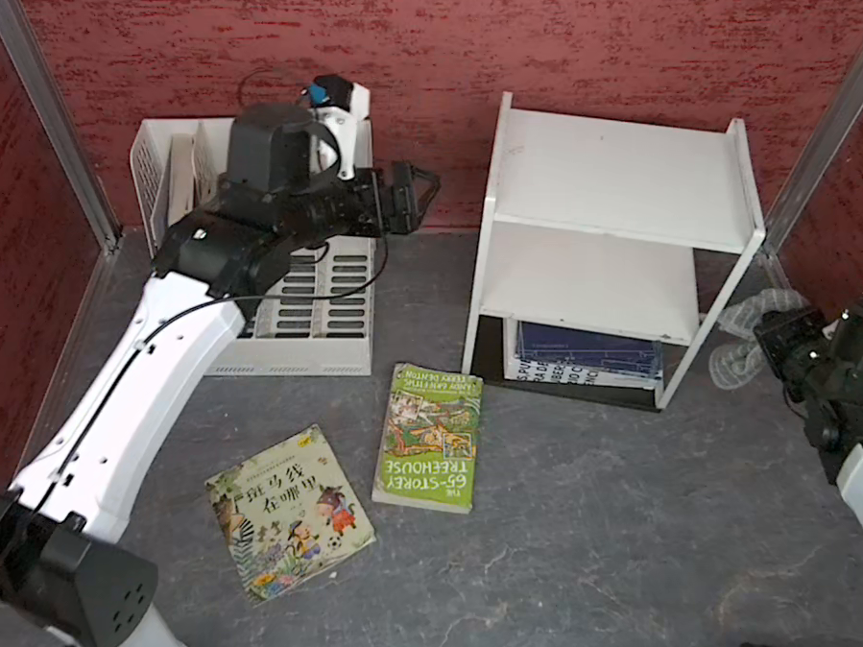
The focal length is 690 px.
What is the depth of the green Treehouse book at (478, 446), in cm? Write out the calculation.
True size ≈ 19.2 cm
Opposite edges: (473, 513), (482, 379)
Apparent size = √((482 - 473)² + (513 - 379)²) = 134 px
Distance = focal length · true size / apparent size = 690 · 19.2 / 134 = 98.9 cm
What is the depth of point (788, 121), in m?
1.10
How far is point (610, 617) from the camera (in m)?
0.83
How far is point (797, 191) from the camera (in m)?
1.18
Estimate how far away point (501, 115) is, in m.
0.85
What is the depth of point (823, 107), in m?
1.07
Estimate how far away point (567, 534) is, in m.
0.90
